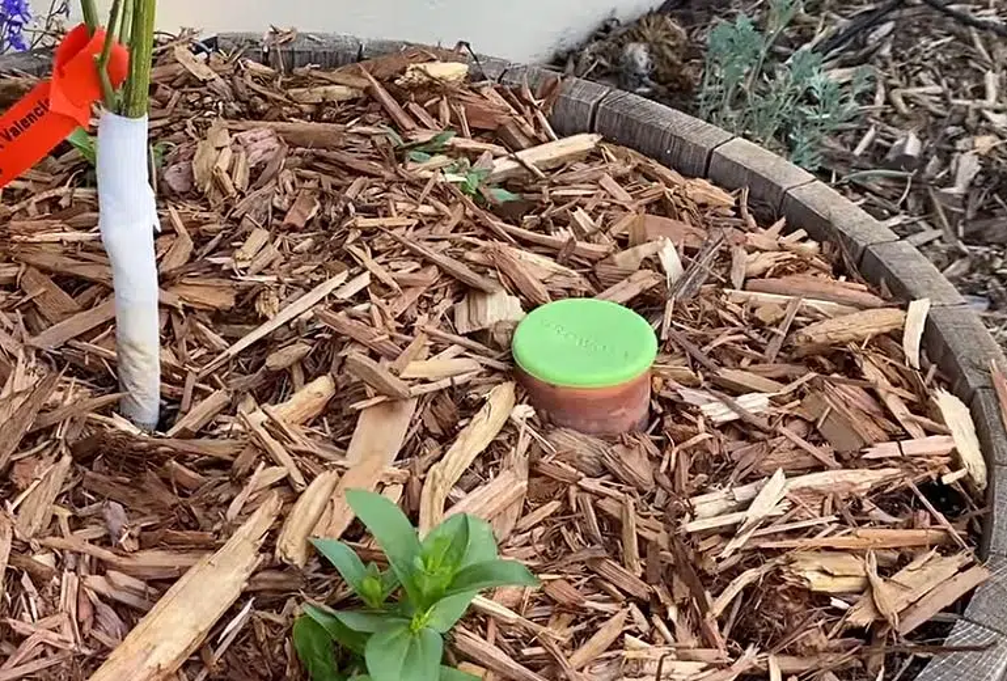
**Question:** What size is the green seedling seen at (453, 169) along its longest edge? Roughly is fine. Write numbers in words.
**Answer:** nine centimetres

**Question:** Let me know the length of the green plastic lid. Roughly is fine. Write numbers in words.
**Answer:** seven centimetres

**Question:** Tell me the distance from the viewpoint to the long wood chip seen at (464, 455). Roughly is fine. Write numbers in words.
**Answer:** one hundred one centimetres

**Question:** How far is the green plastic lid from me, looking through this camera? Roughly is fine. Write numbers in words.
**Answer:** one hundred five centimetres

